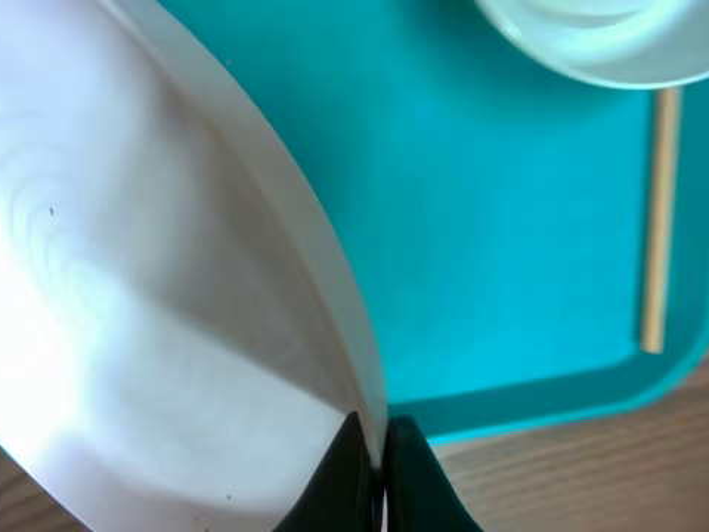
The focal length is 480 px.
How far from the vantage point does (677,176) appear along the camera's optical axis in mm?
190

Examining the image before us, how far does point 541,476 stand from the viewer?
229mm

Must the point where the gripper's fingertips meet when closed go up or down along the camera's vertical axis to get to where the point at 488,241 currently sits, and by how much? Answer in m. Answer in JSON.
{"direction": "up", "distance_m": 0.044}

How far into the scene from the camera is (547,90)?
18.0 centimetres

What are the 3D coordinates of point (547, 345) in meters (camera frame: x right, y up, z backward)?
(0.086, -0.035, -0.209)

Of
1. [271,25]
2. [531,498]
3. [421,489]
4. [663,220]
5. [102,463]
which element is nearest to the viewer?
[421,489]

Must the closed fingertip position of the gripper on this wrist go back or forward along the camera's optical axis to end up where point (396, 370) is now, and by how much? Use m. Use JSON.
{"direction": "forward", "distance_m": 0.113}

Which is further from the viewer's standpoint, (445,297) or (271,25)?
(445,297)

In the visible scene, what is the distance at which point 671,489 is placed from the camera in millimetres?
235

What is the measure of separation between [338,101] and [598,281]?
5.23 inches

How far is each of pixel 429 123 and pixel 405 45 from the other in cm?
2.9

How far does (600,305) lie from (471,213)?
0.073m

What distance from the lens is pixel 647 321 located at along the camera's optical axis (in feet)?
0.676

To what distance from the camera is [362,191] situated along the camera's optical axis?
0.187 m

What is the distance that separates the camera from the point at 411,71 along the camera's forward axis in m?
0.177

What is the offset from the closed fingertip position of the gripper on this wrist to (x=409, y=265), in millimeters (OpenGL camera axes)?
(18, 34, -101)

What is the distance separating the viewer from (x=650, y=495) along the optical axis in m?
0.235

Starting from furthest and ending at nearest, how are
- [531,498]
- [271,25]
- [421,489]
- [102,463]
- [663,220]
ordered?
[531,498]
[663,220]
[271,25]
[102,463]
[421,489]

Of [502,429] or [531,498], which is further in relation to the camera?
[531,498]

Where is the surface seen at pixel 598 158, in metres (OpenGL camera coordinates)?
(0.099, 0.043, -0.188)

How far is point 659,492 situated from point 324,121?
0.245m

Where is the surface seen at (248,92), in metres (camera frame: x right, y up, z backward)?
(-0.038, 0.063, -0.177)

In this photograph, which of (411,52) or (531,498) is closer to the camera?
(411,52)

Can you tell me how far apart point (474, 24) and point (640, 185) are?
0.095 meters

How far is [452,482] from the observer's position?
22.8cm

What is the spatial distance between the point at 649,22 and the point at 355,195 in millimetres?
120

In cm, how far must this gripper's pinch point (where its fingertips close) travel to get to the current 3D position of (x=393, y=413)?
11.7
